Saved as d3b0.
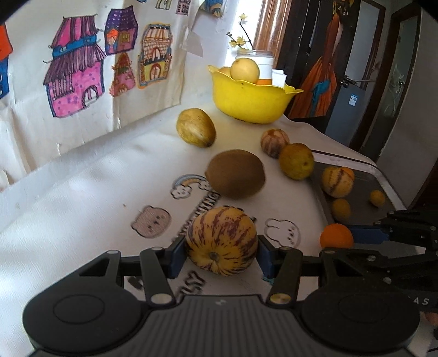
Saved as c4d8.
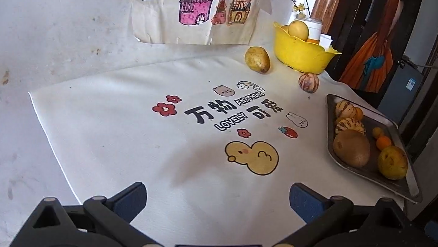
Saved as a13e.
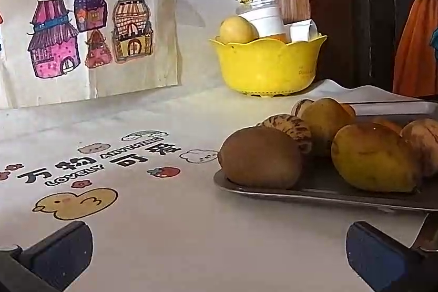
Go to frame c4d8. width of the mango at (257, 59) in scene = 5.8cm
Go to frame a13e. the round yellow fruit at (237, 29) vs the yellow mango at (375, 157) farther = The round yellow fruit
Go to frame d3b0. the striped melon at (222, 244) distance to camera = 12.2cm
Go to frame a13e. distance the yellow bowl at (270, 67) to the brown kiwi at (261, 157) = 35.7cm
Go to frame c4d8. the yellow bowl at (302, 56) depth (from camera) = 54.1cm
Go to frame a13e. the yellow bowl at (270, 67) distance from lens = 62.5cm
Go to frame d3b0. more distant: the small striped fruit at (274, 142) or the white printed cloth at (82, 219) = The small striped fruit
